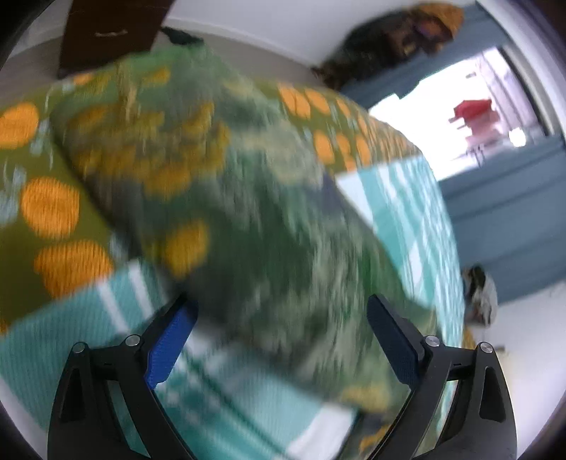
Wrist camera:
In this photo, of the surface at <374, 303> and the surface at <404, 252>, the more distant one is the surface at <404, 252>.
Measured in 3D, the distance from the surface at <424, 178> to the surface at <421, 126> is 178.8 centimetres.
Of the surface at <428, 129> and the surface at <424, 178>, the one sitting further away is the surface at <428, 129>.
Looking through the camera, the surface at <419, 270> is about 34.8 centimetres away.
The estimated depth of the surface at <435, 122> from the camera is 169.8 centimetres.
